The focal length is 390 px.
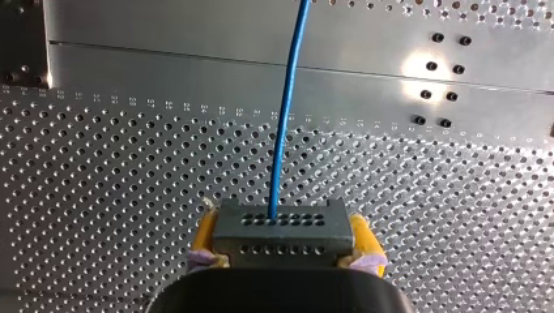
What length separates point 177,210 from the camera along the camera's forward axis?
1.591 feet

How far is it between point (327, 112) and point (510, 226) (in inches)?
10.86

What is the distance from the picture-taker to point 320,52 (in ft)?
1.404

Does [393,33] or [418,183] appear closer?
[393,33]

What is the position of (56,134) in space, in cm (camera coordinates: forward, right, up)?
(45.4, -25.5, 3.7)

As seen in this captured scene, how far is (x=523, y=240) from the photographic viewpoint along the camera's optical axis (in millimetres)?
502

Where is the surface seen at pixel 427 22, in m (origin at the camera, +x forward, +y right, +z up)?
(0.419, 0.158, 0.154)

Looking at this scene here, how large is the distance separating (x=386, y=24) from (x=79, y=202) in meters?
0.411

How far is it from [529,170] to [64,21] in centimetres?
55.2

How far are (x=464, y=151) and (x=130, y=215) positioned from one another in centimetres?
41.0

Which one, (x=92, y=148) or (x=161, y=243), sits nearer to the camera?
(x=92, y=148)

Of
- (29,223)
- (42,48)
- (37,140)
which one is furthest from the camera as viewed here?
(29,223)

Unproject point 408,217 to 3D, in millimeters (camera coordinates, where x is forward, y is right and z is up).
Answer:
(491, 161, -62)

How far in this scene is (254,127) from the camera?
1.488 feet

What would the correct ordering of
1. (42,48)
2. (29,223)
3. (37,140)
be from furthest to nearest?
(29,223) > (37,140) > (42,48)

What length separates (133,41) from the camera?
1.386 feet

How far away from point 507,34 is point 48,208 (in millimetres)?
563

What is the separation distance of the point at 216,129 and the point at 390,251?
0.268 metres

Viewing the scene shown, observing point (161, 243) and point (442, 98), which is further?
point (161, 243)

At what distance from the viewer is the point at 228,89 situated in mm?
439

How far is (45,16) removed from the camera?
1.347 feet

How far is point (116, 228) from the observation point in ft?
1.613

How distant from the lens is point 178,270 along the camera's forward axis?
512mm
